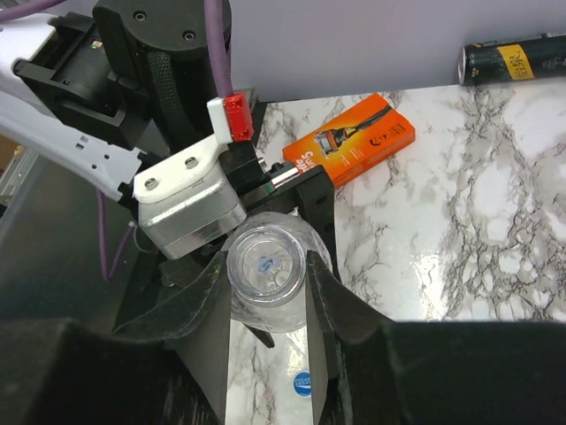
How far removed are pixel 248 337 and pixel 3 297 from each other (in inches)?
14.45

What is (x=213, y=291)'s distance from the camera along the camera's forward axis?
106mm

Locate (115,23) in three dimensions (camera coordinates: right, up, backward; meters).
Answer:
(-0.086, 0.096, -0.173)

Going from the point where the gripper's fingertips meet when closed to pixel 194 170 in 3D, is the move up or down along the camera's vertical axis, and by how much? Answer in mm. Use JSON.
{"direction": "up", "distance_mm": 38}

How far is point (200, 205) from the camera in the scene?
0.146 m

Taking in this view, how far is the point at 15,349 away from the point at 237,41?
631 mm

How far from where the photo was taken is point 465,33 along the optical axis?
0.506 m

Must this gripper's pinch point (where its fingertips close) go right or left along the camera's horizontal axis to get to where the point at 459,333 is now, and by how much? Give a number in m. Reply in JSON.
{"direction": "right", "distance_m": 0.023}

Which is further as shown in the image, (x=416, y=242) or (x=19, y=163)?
(x=19, y=163)

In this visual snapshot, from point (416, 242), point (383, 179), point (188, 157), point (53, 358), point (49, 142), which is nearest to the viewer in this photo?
point (53, 358)

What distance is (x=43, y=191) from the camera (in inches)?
22.51

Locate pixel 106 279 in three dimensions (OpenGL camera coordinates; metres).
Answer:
(-0.288, -0.105, -0.556)

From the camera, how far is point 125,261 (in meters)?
0.564

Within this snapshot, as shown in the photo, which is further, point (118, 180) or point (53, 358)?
point (118, 180)

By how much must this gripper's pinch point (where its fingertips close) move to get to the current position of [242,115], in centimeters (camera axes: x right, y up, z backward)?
(-1.2, 6.2, -0.1)

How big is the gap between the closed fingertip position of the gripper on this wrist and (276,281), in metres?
0.010

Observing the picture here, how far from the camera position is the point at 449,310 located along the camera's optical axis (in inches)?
15.47

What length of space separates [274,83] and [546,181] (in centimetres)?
46.2

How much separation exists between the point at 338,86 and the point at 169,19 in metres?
0.502

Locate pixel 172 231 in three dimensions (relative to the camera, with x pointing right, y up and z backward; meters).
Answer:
(-0.049, -0.007, -0.150)

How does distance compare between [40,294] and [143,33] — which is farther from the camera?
[40,294]

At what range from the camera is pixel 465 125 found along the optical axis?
1.634 ft

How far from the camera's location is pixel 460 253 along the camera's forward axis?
41.8 centimetres

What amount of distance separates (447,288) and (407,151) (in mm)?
205

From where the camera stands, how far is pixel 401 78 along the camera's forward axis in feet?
1.948

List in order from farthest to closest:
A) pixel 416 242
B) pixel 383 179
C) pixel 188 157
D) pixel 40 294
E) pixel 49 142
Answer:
pixel 40 294
pixel 383 179
pixel 416 242
pixel 49 142
pixel 188 157
